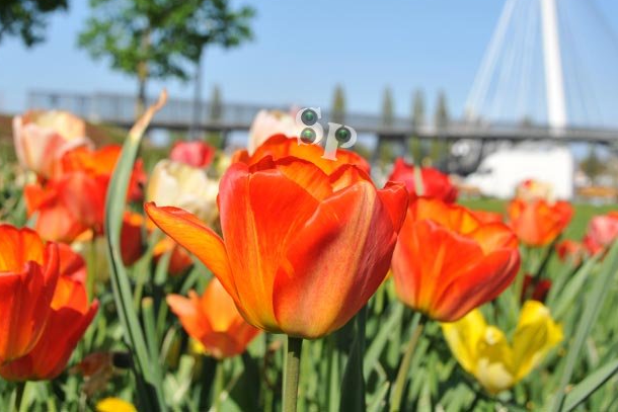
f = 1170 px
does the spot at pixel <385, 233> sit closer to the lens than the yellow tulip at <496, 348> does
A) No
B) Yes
B

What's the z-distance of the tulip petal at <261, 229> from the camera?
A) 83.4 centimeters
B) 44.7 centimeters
B

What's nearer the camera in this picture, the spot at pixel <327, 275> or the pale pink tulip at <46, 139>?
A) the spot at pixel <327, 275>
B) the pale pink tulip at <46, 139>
A

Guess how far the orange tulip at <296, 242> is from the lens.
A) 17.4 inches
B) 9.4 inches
A

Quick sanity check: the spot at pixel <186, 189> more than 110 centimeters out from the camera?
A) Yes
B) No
B

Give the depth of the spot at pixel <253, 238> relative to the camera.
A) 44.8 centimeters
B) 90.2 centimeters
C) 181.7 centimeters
A

